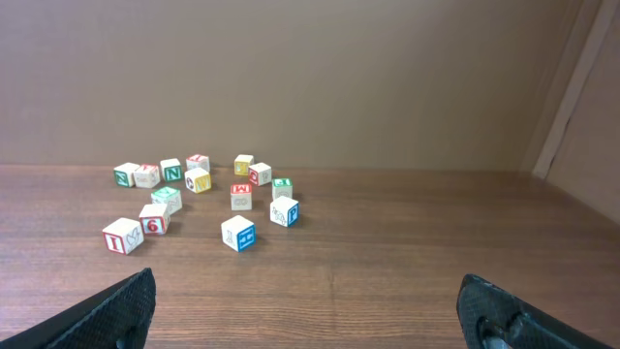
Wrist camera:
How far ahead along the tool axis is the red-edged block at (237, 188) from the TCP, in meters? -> 0.359m
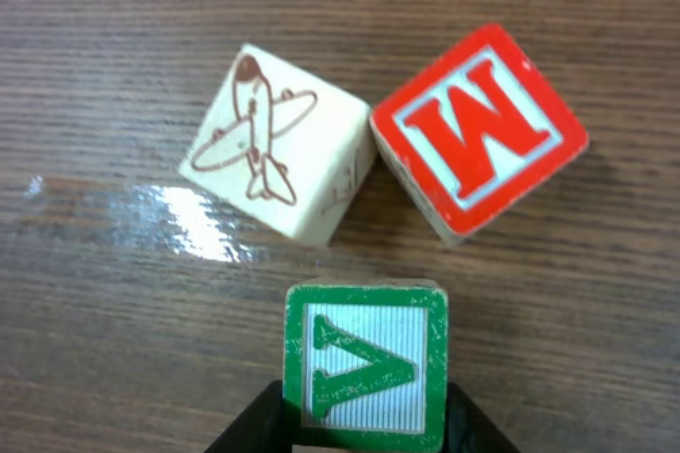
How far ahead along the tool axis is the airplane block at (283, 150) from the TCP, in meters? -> 0.014m
